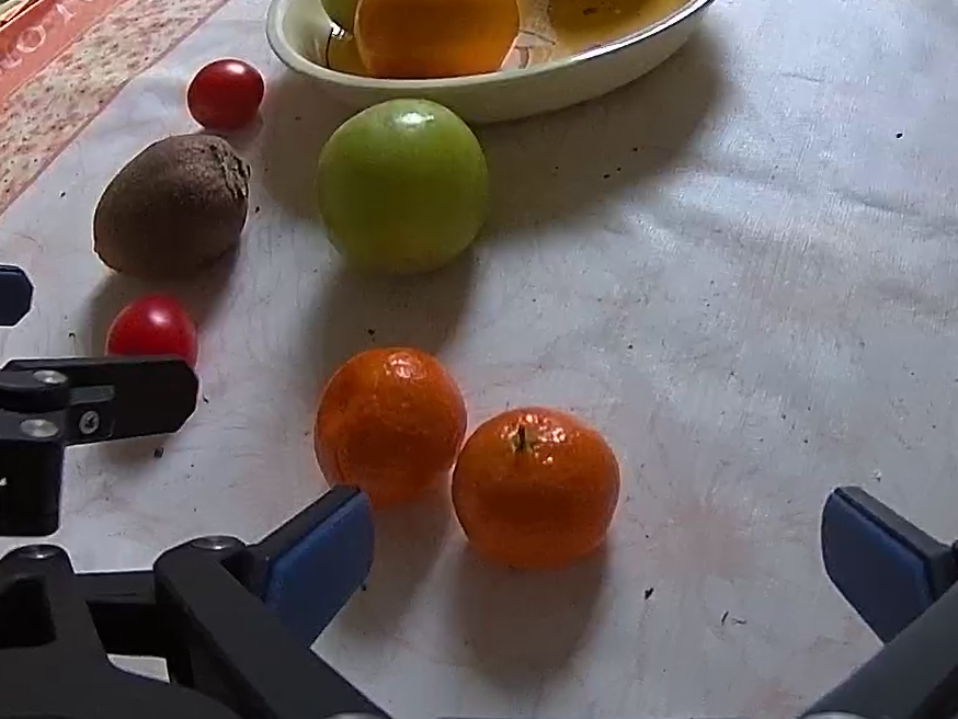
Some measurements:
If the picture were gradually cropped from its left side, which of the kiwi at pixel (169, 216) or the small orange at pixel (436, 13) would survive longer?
the small orange
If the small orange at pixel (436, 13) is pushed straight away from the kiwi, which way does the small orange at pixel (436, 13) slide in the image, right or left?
right
